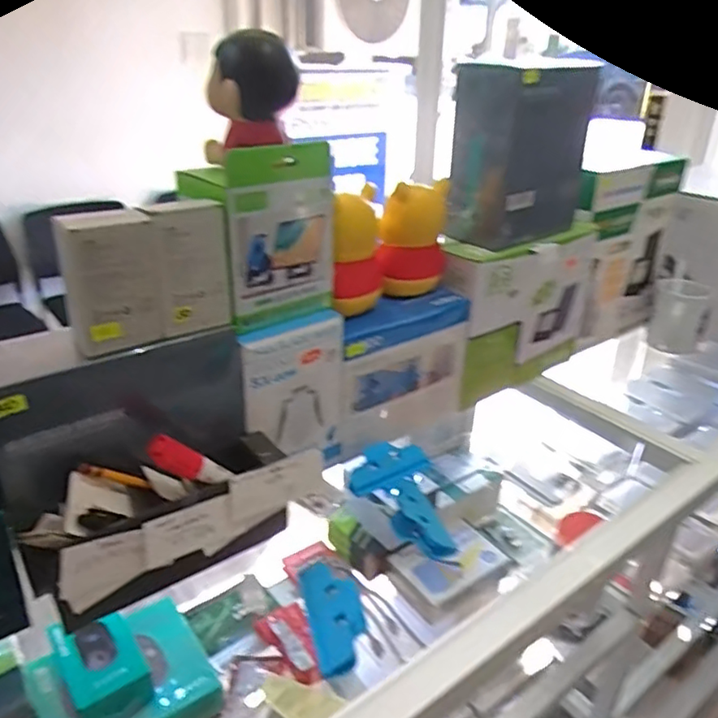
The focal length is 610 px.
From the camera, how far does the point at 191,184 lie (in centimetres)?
55.7

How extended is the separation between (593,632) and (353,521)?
0.35 metres

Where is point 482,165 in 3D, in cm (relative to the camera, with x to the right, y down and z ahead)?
(14.4, -22.7, 71.3)

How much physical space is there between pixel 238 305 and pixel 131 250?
4.29 inches

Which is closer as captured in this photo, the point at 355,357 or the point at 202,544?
the point at 202,544

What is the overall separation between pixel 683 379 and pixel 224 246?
1235 millimetres

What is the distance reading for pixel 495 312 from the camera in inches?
29.12

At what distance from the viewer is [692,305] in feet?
3.00

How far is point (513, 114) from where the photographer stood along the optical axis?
0.67 metres

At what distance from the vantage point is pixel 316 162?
558mm

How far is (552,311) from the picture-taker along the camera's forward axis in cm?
80.9

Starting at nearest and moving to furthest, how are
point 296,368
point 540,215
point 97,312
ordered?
1. point 97,312
2. point 296,368
3. point 540,215

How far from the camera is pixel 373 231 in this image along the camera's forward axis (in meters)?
0.64

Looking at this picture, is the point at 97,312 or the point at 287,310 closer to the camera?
the point at 97,312

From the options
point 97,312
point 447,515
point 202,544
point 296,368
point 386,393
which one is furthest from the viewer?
point 447,515

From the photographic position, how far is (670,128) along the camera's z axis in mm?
1456

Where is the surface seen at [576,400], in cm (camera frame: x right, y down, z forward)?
(32.0, 6.0, 89.8)

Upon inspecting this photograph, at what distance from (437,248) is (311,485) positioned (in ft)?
1.04

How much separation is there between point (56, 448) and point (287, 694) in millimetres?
405

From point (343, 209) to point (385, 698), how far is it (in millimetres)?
421

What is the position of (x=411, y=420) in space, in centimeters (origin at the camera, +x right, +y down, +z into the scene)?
(6.3, 7.3, 72.9)

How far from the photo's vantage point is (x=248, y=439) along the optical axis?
0.57 metres

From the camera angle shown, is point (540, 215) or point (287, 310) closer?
point (287, 310)
